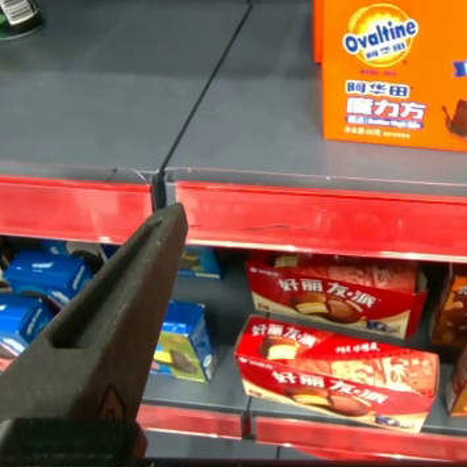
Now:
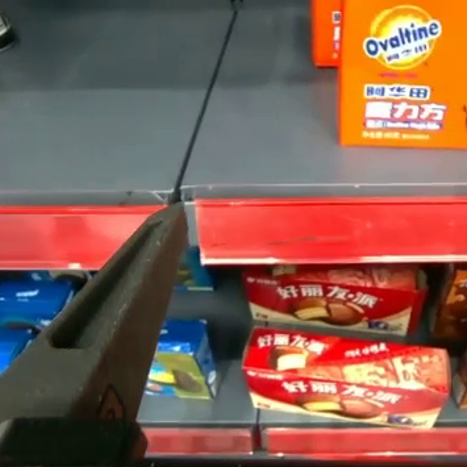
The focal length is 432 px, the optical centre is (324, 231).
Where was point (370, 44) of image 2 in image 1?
[349, 40]
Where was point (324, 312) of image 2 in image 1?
[323, 308]
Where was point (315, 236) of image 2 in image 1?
[288, 225]
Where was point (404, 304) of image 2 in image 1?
[403, 306]
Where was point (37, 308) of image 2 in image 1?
[49, 279]
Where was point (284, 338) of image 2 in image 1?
[278, 329]
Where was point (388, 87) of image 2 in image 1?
[368, 84]
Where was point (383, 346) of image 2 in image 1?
[374, 345]
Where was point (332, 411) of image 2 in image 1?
[320, 405]
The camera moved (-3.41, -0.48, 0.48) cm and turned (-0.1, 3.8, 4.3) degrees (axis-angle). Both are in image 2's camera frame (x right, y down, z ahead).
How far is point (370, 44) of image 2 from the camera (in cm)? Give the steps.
In image 1: (349, 40)
Lens distortion: small
Without the rotation = (349, 40) rotated by (0.1, -3.8, -4.3) degrees = (306, 39)
Shift in x = 306 - 370 = -64 px
Pixels from centre = 306 - 324 = -18 px
Depth = (focal length * move right - pixels from centre * move ahead) / shift = (432 * (-3.41) - (-18) * 0.48) / (-64) = (-1473.12 - (-8.64)) / (-64) = -1464.48 / (-64) = 22.9 cm
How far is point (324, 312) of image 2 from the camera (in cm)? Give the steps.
In image 1: (323, 308)
Lens distortion: small
Without the rotation = (323, 308) rotated by (0.1, -3.8, -4.3) degrees = (300, 308)
Shift in x = 300 - 324 = -24 px
Pixels from centre = 300 - 324 = -24 px
Depth = (focal length * move right - pixels from centre * move ahead) / shift = (432 * (-3.41) - (-24) * 0.48) / (-24) = (-1473.12 - (-11.52)) / (-24) = -1461.6 / (-24) = 60.9 cm
